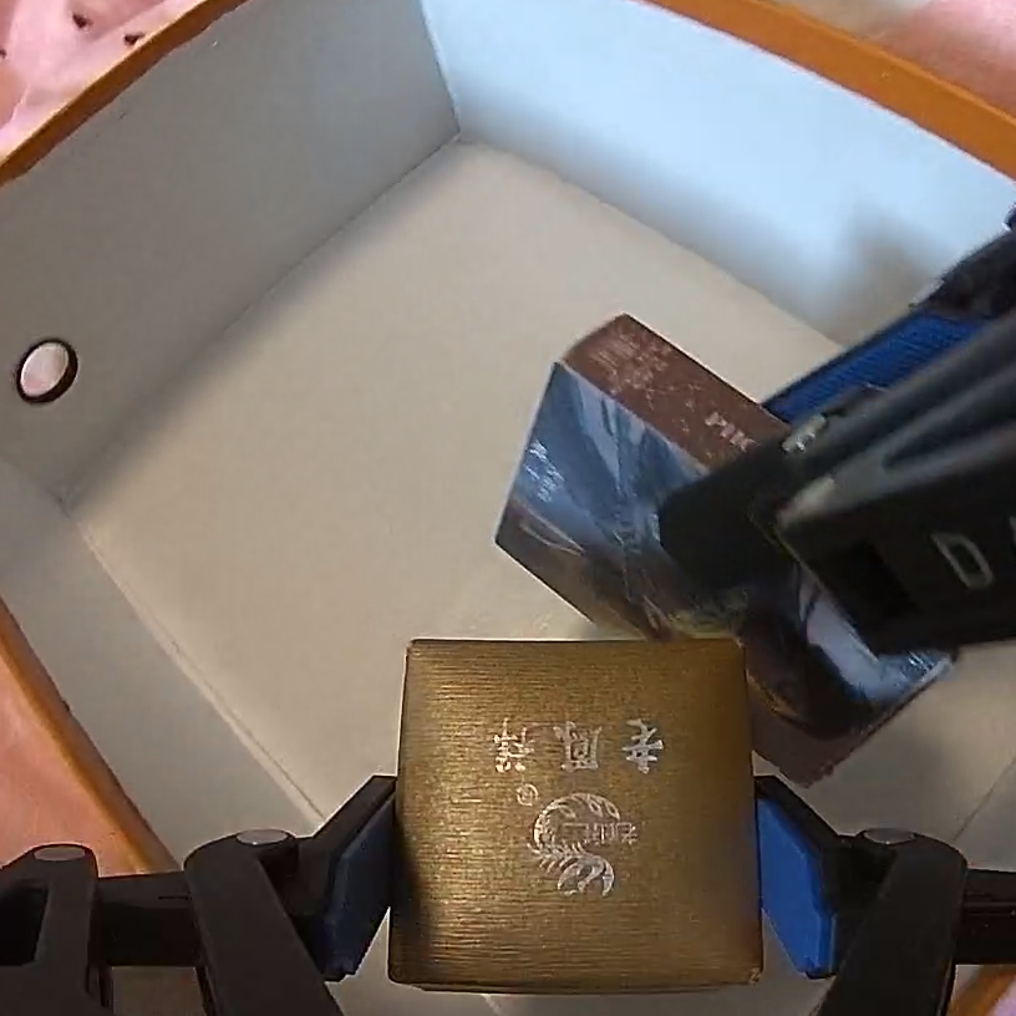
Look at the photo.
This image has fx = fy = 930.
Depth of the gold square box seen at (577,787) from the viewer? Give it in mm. 135
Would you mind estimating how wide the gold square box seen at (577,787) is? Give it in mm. 52
